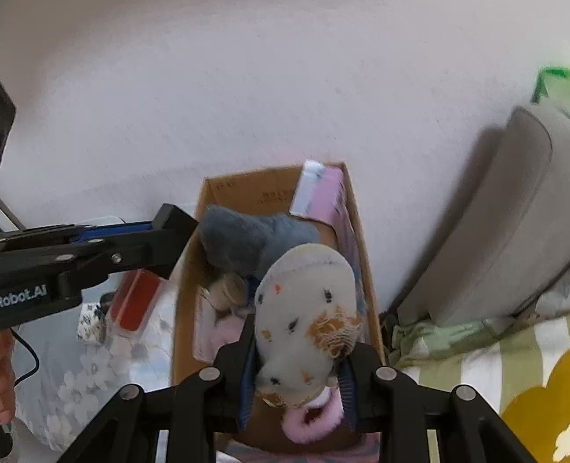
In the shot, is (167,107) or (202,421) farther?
(167,107)

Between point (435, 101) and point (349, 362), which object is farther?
point (435, 101)

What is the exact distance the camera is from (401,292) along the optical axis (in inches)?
24.38

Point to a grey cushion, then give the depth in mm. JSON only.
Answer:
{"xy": [515, 227], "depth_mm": 225}

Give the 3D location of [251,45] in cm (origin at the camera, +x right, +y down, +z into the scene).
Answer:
(-3.3, -17.9, 21.4)

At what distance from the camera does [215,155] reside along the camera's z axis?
320mm

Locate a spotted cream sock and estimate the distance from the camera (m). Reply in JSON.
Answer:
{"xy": [304, 306], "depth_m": 0.090}

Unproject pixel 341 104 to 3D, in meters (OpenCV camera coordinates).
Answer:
(0.059, -0.139, 0.267)

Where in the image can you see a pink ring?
(309,425)

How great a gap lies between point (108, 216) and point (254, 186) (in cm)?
27.5

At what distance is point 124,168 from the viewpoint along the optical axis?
323 millimetres

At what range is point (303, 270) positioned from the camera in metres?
0.101

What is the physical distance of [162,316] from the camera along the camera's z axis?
318mm

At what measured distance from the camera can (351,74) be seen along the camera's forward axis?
238mm

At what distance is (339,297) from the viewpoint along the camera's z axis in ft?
0.301

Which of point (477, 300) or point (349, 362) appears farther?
point (477, 300)

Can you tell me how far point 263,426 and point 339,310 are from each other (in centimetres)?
21.4

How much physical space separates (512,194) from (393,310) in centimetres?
55.7

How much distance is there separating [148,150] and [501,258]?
1.566 ft

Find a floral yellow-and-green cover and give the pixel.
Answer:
[559, 376]

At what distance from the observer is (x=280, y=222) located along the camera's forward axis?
0.890ft
